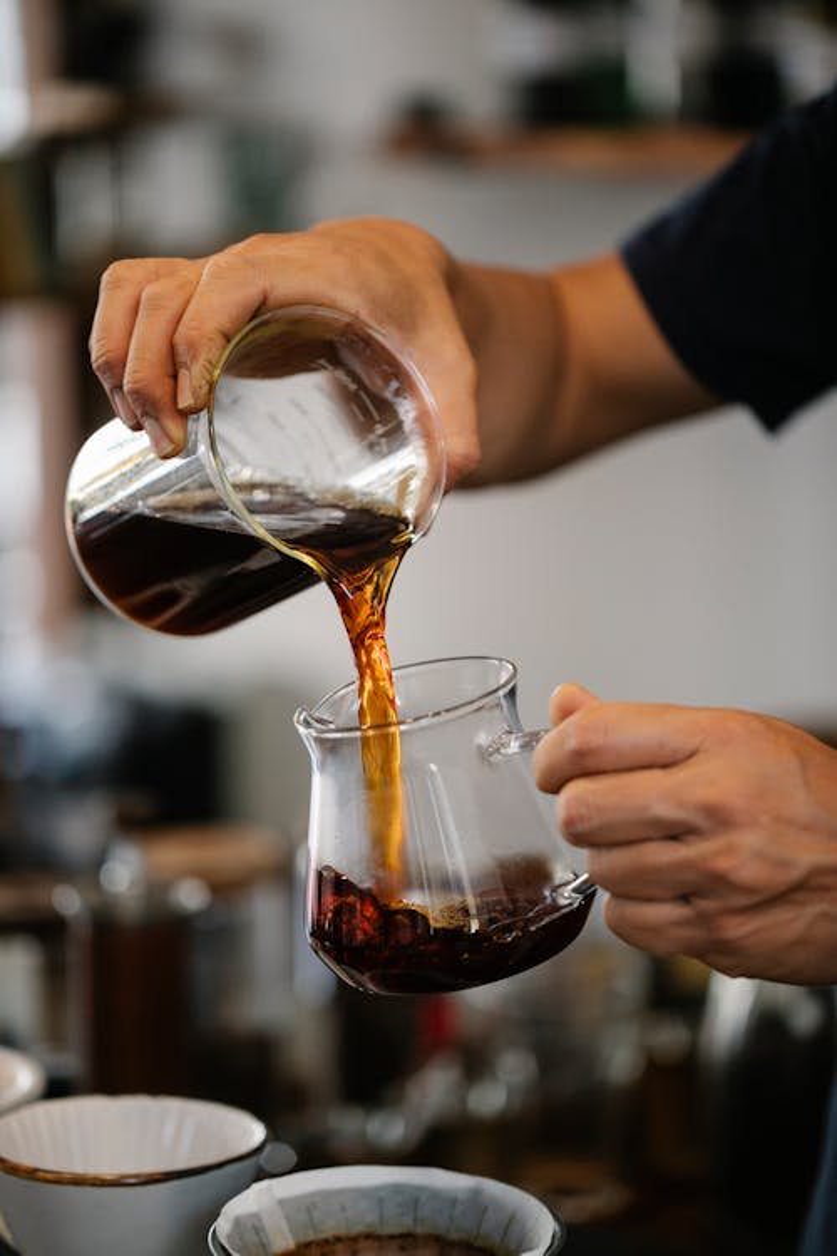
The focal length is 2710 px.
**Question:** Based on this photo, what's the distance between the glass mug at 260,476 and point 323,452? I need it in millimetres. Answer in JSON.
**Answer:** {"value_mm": 22}

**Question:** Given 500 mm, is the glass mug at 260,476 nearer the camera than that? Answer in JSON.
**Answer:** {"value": false}

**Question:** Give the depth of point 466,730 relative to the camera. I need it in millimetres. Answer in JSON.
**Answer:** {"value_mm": 643}

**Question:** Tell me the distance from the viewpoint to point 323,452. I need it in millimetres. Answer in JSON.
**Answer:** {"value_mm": 737}

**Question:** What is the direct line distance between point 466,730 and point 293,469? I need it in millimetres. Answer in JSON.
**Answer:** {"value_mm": 119}

